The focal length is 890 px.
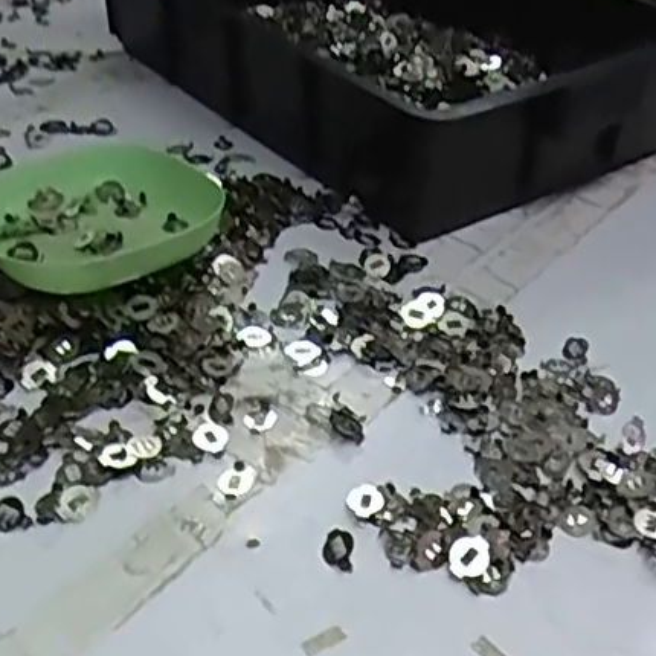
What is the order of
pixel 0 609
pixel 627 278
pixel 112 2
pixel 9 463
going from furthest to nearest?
pixel 112 2
pixel 627 278
pixel 9 463
pixel 0 609

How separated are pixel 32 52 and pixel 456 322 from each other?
0.577m

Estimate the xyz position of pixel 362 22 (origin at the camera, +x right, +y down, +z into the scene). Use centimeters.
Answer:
(3.3, -29.4, 85.8)

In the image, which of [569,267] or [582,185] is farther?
[582,185]

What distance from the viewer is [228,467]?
450 mm

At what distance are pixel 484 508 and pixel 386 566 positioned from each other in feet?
0.191

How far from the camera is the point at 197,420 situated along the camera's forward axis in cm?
47.8

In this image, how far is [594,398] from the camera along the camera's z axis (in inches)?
19.66

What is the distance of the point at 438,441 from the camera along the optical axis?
0.473 meters

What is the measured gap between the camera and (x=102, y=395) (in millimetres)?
486

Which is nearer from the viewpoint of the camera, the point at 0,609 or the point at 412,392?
the point at 0,609

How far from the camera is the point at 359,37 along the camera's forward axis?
2.693ft

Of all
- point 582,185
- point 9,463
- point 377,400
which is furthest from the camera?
point 582,185

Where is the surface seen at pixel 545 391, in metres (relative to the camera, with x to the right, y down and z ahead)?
(0.125, 0.036, 0.504)

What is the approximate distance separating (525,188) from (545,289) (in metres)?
0.144

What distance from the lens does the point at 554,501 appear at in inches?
17.08

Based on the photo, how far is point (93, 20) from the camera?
98.3 centimetres

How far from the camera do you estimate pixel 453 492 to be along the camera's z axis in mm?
440

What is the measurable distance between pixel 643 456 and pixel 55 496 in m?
0.296

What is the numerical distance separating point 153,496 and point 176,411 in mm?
58

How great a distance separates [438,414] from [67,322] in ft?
0.723

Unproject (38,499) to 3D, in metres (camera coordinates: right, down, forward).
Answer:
(-0.138, 0.082, 0.428)

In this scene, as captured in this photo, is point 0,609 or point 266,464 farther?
point 266,464
